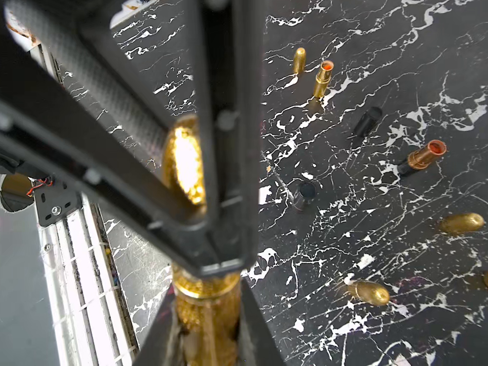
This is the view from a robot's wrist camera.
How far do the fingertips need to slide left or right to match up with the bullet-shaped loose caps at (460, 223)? It's 10.4 in right.
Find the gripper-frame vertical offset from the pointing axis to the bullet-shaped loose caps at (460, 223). You'd move 3.7 in down.
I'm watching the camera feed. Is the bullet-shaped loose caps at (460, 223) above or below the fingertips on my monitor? The bullet-shaped loose caps at (460, 223) appears above the fingertips in the frame.
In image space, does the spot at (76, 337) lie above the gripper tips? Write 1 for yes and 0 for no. 0.
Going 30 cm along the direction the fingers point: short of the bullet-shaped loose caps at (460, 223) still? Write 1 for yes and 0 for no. 0
